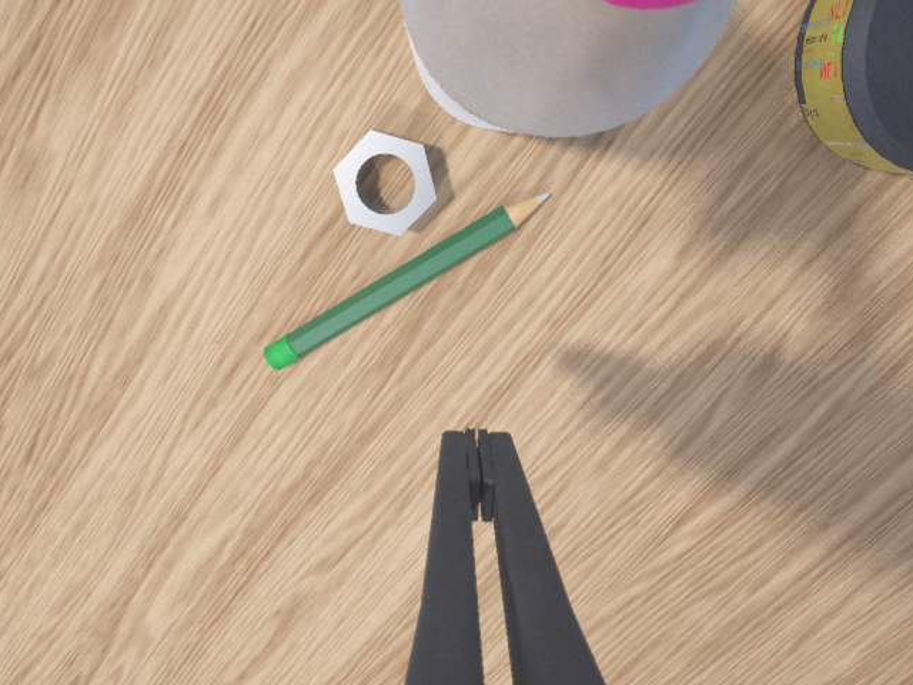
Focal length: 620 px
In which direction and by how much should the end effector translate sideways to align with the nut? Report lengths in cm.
left: 4 centimeters
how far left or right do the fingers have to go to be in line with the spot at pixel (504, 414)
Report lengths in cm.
right: 2 centimeters
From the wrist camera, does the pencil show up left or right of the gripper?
left
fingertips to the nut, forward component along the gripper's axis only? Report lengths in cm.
~9 centimeters
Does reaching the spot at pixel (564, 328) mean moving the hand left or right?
right
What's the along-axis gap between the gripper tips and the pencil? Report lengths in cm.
~9 centimeters
